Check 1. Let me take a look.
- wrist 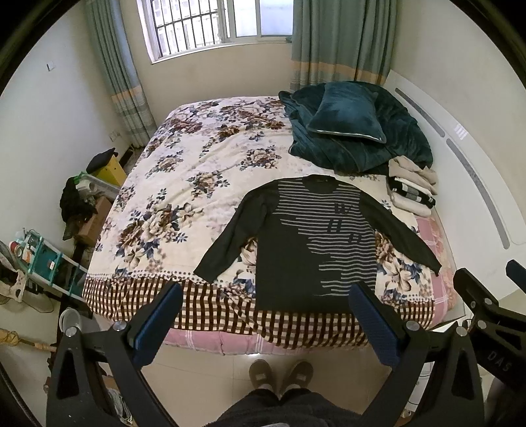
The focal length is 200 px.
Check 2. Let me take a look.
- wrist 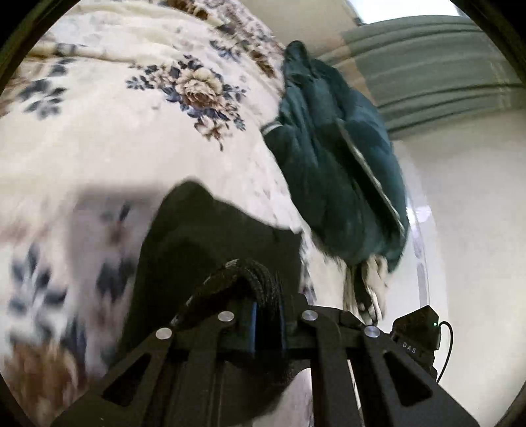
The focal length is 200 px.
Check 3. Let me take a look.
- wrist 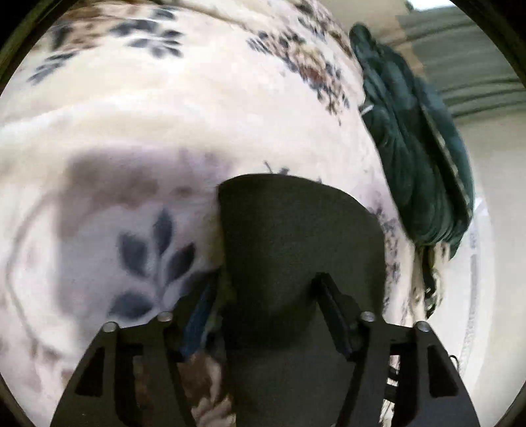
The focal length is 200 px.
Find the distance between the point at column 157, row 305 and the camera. about 101 millimeters
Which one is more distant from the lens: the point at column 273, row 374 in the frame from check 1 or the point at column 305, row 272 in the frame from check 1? the point at column 273, row 374 in the frame from check 1
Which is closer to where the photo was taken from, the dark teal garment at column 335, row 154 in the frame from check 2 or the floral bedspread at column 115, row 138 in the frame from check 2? the floral bedspread
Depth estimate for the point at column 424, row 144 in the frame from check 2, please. about 1120 millimeters
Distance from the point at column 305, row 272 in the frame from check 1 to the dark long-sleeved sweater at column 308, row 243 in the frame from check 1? about 136 millimeters
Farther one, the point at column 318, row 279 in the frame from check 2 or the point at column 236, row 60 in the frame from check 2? the point at column 318, row 279 in the frame from check 2
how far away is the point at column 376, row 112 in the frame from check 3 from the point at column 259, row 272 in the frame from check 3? about 453 millimeters
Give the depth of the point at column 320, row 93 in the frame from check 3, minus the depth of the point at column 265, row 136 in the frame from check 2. -163 millimeters
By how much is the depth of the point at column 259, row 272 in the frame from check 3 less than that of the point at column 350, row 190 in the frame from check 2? 354 millimeters
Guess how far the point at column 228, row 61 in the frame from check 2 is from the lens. about 374 millimeters
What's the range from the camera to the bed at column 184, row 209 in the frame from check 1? about 958 millimeters
